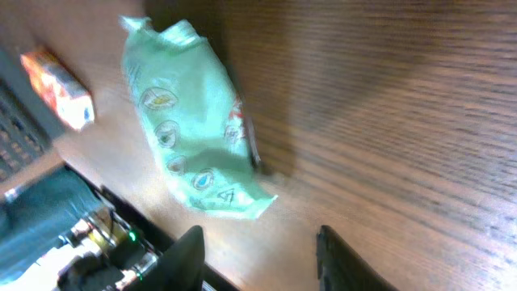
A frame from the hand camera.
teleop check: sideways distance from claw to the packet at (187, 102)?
Maybe 3.1cm to the left.
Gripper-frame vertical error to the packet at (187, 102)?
Shift 3.9cm up.
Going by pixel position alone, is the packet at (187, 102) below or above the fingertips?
The packet at (187, 102) appears above the fingertips in the photo.
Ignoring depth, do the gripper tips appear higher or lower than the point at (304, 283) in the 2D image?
In the 2D image, the gripper tips appear higher than the point at (304, 283).
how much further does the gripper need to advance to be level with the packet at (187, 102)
Estimated 4.3cm.
